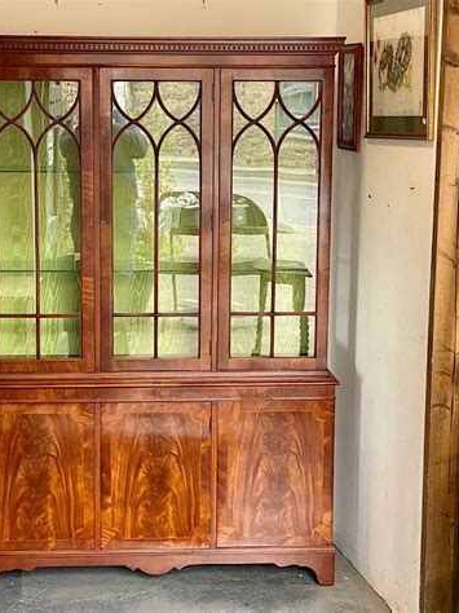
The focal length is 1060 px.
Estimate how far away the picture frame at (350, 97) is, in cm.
384.8
